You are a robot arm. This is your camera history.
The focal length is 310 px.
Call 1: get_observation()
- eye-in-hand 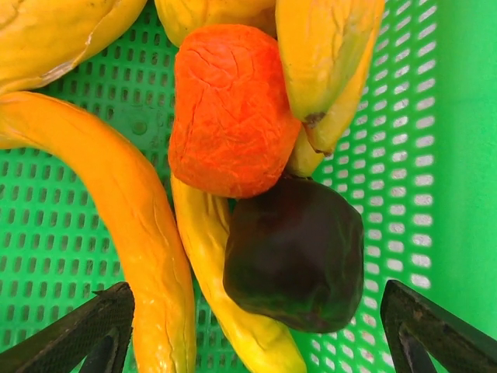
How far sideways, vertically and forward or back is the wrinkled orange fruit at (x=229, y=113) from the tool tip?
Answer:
0.9 centimetres to the left, 5.3 centimetres up and 1.8 centimetres forward in the hand's frame.
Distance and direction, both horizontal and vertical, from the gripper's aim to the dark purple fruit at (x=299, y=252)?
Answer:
I'd say 1.4 centimetres to the right and 0.6 centimetres up.
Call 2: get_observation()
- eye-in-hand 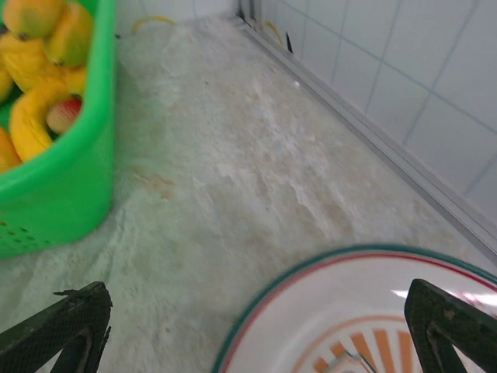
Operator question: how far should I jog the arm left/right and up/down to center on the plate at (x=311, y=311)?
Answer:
Adjust 3.1 centimetres to the right and 6.7 centimetres down.
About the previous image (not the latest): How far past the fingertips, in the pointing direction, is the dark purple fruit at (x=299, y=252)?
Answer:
The dark purple fruit at (x=299, y=252) is 1.5 centimetres ahead.
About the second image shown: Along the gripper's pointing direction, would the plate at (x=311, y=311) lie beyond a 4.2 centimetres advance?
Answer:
Yes
